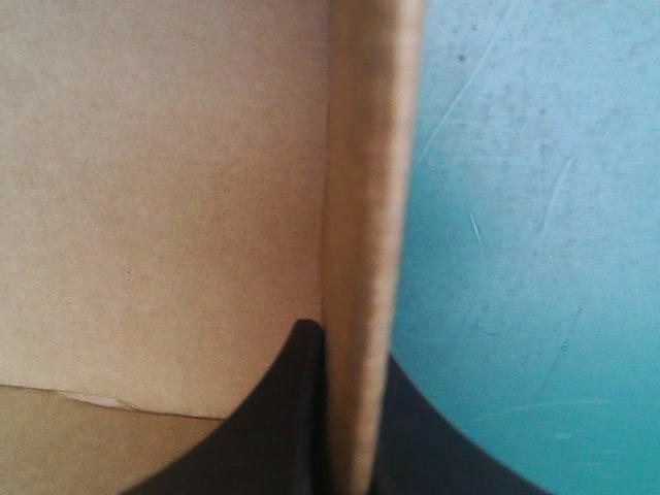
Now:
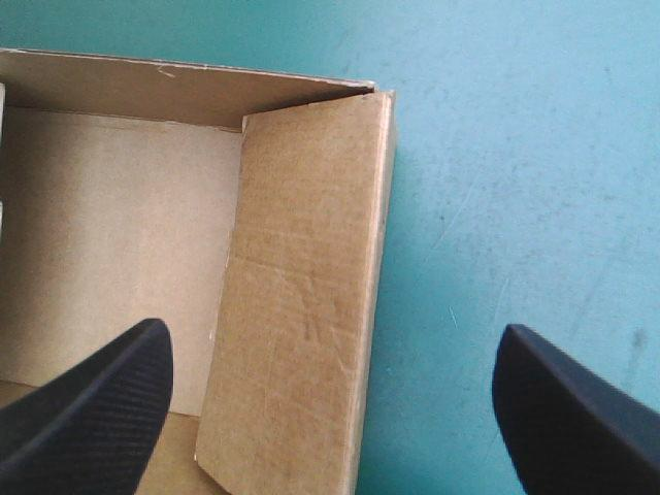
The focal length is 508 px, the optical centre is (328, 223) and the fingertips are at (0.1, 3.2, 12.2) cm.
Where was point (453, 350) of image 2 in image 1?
[473, 279]
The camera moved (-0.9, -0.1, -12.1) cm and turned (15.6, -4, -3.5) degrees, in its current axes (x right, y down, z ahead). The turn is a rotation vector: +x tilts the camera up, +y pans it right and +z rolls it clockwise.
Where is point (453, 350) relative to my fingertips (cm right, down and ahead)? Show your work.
In image 1: (473, 279)
Lens distortion: small
With the camera's turn undone = (473, 279) rotated by (-15.6, 4, 3.5) degrees = (516, 441)
Shift in y = 441 − 350 = 91 px
Pixels from centre = 441 − 223 = 218 px
Depth = (focal length × move down − pixels from centre × move ahead) / shift = (508 × (-0.1) − 218 × (-12.1)) / 91 = (-50.8 − (-2637.8)) / 91 = 2587 / 91 = 28.4 cm
Right of the camera = (x − centre x) × depth / focal length = (453 − 328) × 28.4 / 508 = 7.0 cm
Down from the camera = (y − centre y) × depth / focal length = (350 − 223) × 28.4 / 508 = 7.1 cm
Offset = (right, down, depth) − fingertips = (7.0, 7.1, 28.4) − (0.1, 3.2, 12.2) = (6.9, 3.9, 16.2) cm
Between the fingers? no
